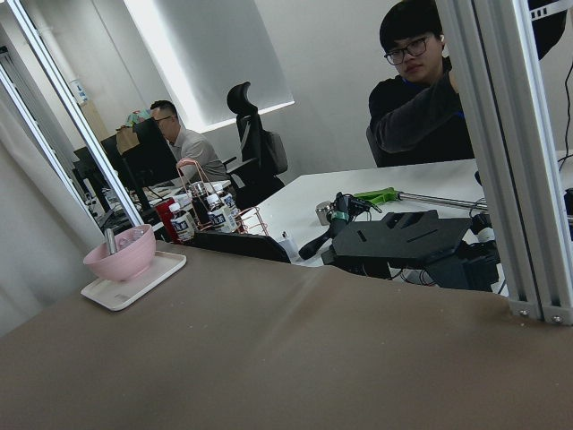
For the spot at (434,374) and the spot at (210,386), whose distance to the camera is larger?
the spot at (210,386)
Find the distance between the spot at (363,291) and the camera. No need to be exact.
about 65cm
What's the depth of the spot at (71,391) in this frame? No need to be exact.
about 73cm
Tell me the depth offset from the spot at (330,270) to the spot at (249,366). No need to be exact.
about -13cm
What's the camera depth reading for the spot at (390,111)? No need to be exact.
about 135cm
